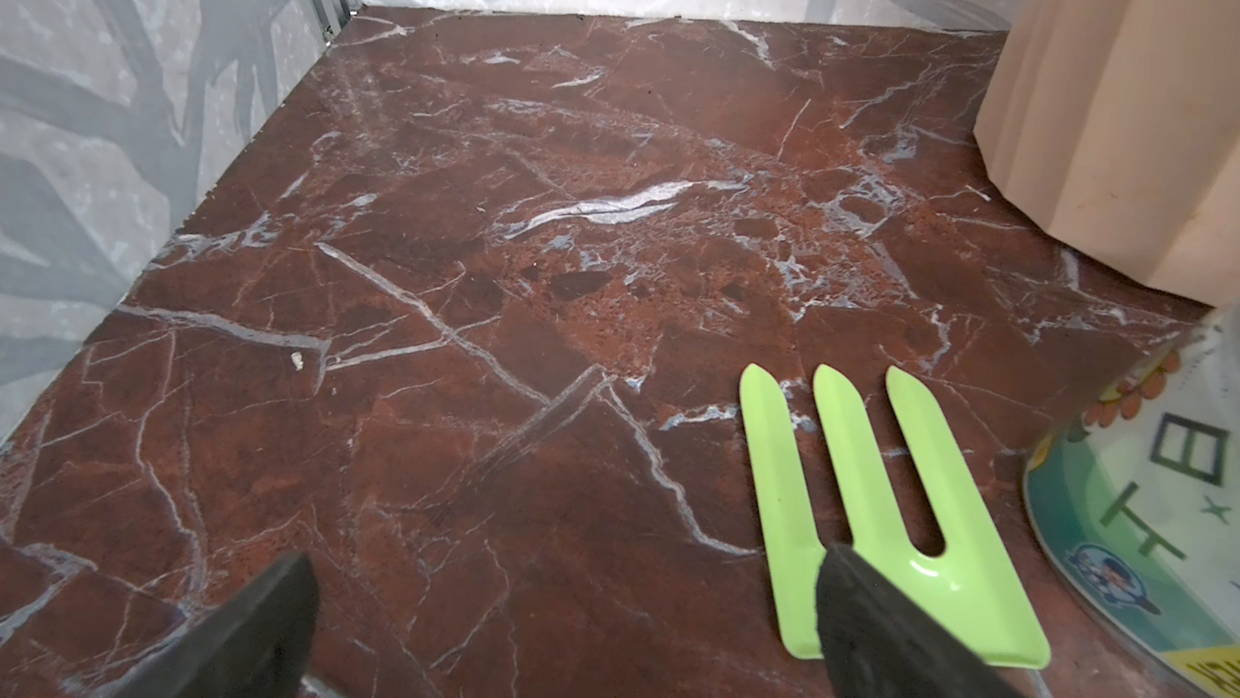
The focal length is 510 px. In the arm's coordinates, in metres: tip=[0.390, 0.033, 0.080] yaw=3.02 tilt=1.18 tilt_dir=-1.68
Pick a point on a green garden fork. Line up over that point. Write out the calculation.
Green garden fork: at (858, 463)
Spot straight below the gripper: (571, 640)
Error right in the image ≈ 0.096 m
Error up in the image ≈ 0.045 m
Image right, in the arm's axes = (cos(yaw), sin(yaw)) = (cos(3.02), sin(3.02)) = (-0.993, 0.121)
Image up, in the arm's axes = (-sin(yaw), cos(yaw)) = (-0.121, -0.993)
Move = error right · image right + error up · image up = 0.096 · (-0.993, 0.121) + 0.045 · (-0.121, -0.993) = (-0.101, -0.033) m
Goal = tip + move = (0.390, 0.033) + (-0.101, -0.033) = (0.289, 0.000) m
Length of the move = √((-0.101)² + (-0.033)²) = 0.106 m
Lined up before moving (within 0.02 m)? 0.106 ≥ 0.02, so no
